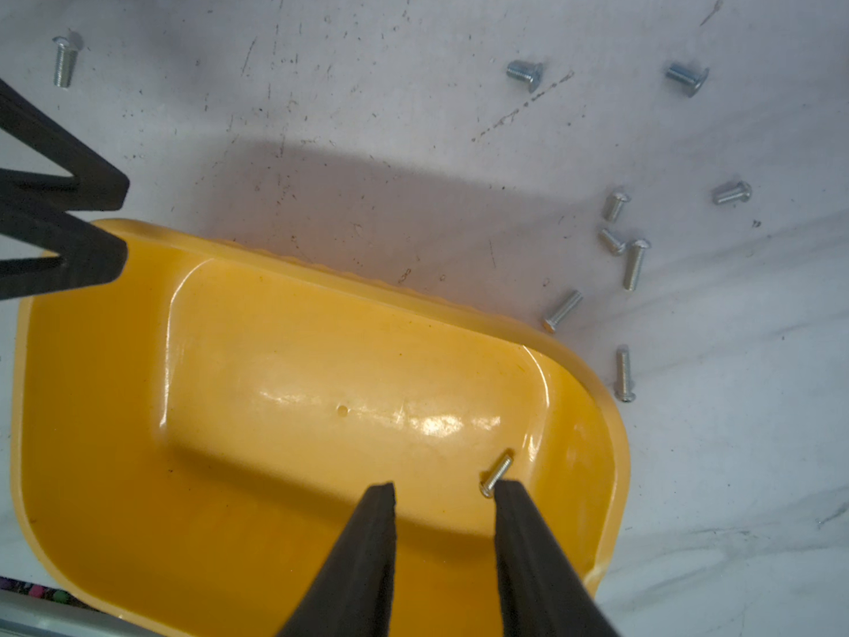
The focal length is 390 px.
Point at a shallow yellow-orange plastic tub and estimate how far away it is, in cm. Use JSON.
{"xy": [234, 385], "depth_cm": 22.1}
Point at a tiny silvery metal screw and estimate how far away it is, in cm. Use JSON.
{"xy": [572, 299], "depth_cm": 19.4}
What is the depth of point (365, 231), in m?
0.203
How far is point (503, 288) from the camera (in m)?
0.199
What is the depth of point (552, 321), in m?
0.195
